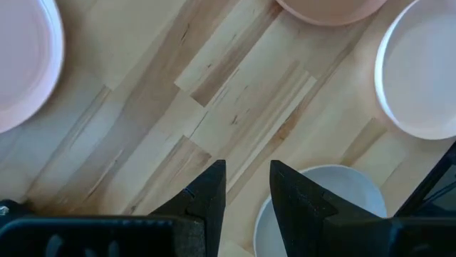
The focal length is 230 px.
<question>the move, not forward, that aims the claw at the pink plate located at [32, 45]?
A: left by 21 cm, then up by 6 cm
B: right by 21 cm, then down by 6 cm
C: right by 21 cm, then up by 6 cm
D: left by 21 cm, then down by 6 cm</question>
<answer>A</answer>
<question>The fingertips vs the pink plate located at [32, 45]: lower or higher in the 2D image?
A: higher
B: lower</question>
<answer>B</answer>
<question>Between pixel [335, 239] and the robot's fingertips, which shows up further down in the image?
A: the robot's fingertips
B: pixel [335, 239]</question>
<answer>B</answer>
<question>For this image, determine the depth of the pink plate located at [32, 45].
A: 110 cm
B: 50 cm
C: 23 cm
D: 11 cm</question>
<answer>C</answer>
